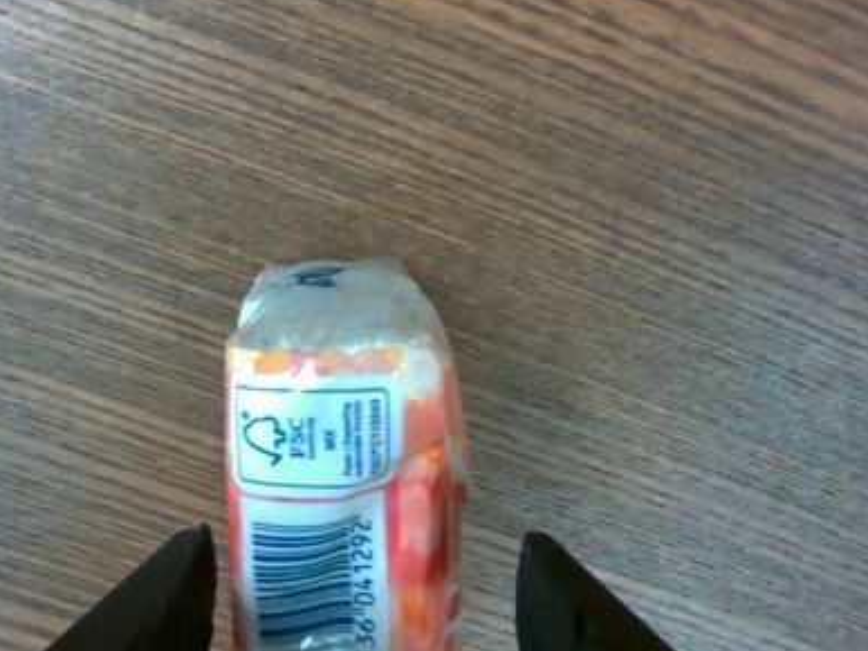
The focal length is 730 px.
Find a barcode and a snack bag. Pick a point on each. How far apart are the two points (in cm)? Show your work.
Barcode: at (315, 591), depth ≈ 7.8 cm
Snack bag: at (344, 398), depth ≈ 7.7 cm
Gap in the image plane ≈ 2.1 cm
Depth gap = 7.8 - 7.7 = 0.1 cm
Distance = sqrt(gap in the image plane^2 + depth gap^2) = sqrt(2.1^2 + 0.1^2) = 2.1 cm
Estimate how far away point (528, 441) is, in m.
0.131
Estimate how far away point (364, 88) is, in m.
0.118
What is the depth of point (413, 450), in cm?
7.8
